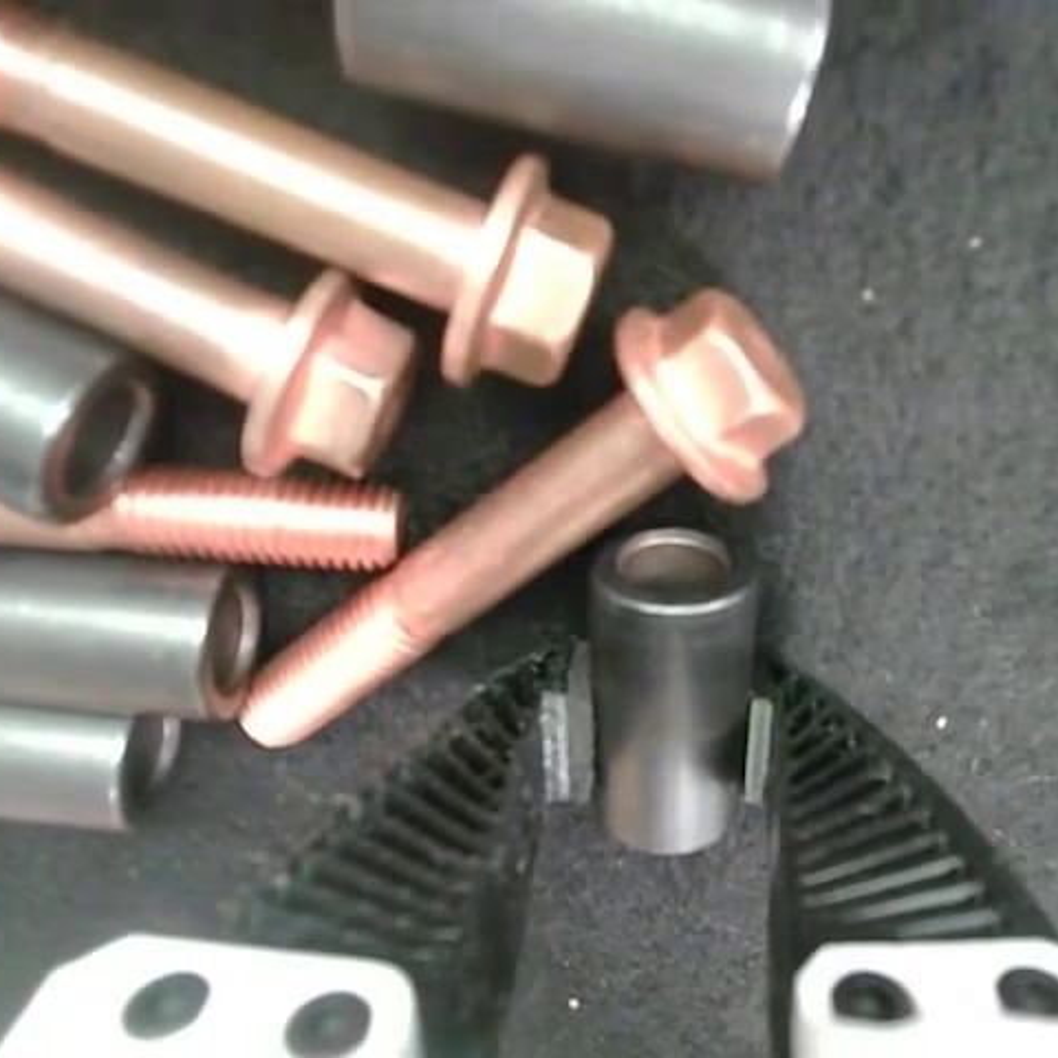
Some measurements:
Question: I'm curious how wide the short dark-grey metal sleeve @ (671, 594) is. Answer in a sentence.
Answer: In reality, the short dark-grey metal sleeve @ (671, 594) is 0.018 metres wide.

Question: What is the longest measurement of the short dark-grey metal sleeve @ (671, 594)? Answer in a sentence.
Answer: The real-world length of the short dark-grey metal sleeve @ (671, 594) comes to approximately 0.039 metres.

Question: How far into the scene is the short dark-grey metal sleeve @ (671, 594), counting from the camera? Answer in a sentence.
Answer: The camera is separated from the short dark-grey metal sleeve @ (671, 594) by 0.106 metres.

Question: Not the pixel distance, the real one: how far is the copper-coloured bolt @ (715, 402) from the short dark-grey metal sleeve @ (671, 594)? Answer in a sentence.
Answer: The distance separating the copper-coloured bolt @ (715, 402) and the short dark-grey metal sleeve @ (671, 594) is roughly 0.022 metres.

